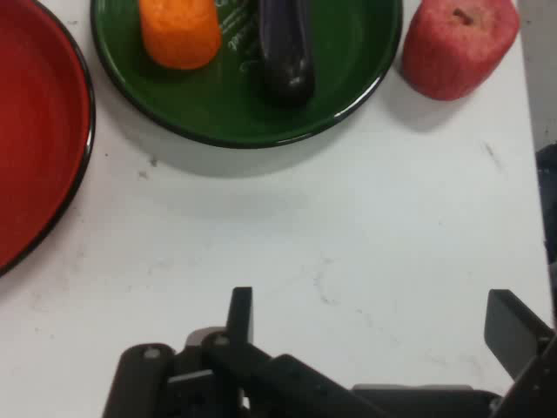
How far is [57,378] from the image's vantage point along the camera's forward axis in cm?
34.0

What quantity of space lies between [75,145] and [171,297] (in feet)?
0.393

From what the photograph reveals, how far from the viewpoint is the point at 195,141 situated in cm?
38.2

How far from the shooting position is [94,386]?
1.113 feet

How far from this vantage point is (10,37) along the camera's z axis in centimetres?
38.2

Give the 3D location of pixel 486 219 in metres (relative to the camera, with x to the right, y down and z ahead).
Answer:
(0.147, 0.008, 0.375)

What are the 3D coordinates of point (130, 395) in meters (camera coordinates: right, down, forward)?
(-0.029, 0.037, 0.105)

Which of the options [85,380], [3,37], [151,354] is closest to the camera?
[151,354]

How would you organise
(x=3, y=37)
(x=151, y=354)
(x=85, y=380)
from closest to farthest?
(x=151, y=354), (x=85, y=380), (x=3, y=37)

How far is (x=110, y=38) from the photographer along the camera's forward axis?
36.7 cm

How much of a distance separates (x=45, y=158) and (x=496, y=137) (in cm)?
32.4

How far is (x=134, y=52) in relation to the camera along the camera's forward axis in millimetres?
386

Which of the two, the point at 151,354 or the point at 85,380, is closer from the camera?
the point at 151,354

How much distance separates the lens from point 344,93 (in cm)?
38.5

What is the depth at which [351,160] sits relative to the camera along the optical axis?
383 mm

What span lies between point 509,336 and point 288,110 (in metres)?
0.263

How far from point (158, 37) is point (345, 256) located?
0.196 m

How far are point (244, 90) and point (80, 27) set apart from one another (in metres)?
0.134

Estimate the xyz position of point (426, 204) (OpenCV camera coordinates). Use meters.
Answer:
(0.105, -0.003, 0.377)

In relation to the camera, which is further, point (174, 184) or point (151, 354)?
point (174, 184)

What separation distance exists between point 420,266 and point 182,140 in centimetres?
19.1

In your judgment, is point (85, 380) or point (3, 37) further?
point (3, 37)

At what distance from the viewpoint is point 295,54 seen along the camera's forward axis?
35.5 cm
